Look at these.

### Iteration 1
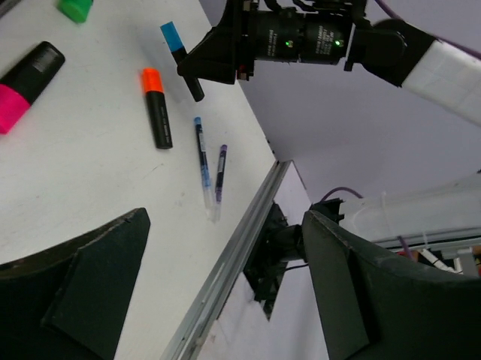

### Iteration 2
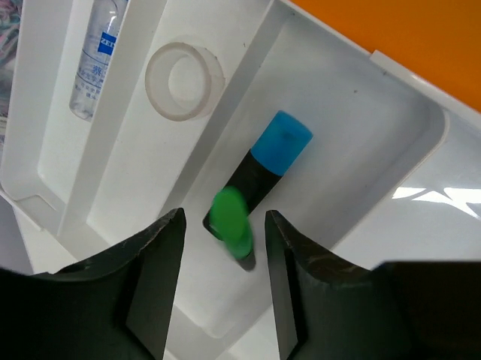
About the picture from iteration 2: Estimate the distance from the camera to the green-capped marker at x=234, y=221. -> 0.200 m.
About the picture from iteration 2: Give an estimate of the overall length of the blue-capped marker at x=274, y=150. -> 0.060 m.
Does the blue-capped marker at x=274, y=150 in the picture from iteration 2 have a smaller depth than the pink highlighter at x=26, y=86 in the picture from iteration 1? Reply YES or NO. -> YES.
